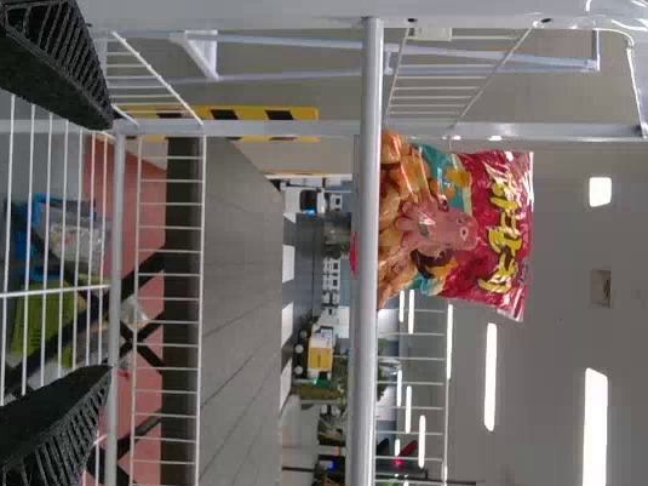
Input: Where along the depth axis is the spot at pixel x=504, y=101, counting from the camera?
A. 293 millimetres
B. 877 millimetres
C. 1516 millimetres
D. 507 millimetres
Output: C. 1516 millimetres
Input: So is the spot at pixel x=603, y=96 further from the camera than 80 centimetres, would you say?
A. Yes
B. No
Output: A. Yes
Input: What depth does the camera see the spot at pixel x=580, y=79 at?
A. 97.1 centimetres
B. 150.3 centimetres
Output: B. 150.3 centimetres
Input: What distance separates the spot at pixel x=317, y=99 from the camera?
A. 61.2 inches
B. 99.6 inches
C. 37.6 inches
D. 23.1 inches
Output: A. 61.2 inches
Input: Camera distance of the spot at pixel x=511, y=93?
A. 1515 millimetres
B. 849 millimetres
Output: A. 1515 millimetres
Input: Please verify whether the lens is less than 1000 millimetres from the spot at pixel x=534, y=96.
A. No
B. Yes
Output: A. No
